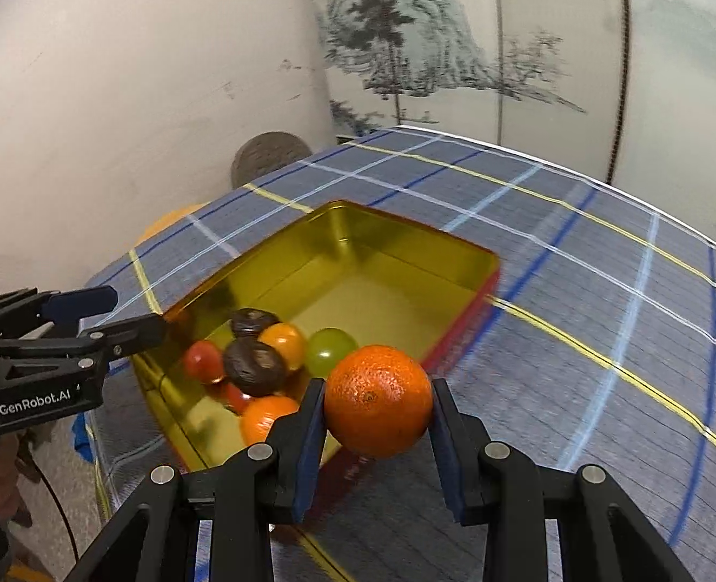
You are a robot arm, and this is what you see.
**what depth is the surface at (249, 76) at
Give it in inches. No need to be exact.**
about 53 inches

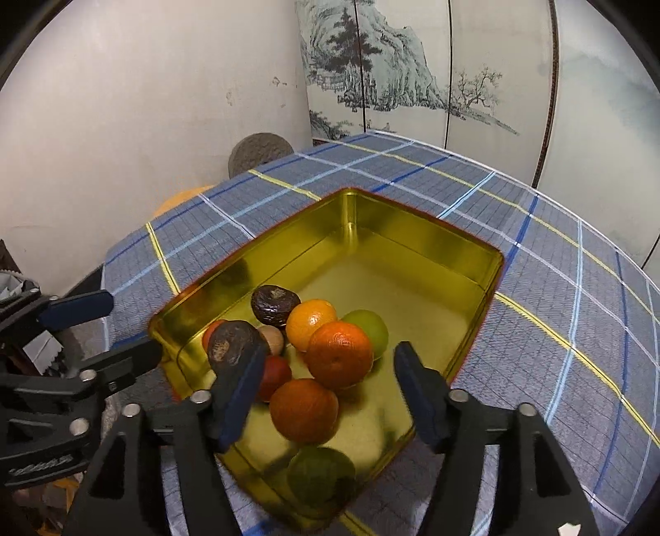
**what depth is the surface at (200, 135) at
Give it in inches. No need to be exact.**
about 46 inches

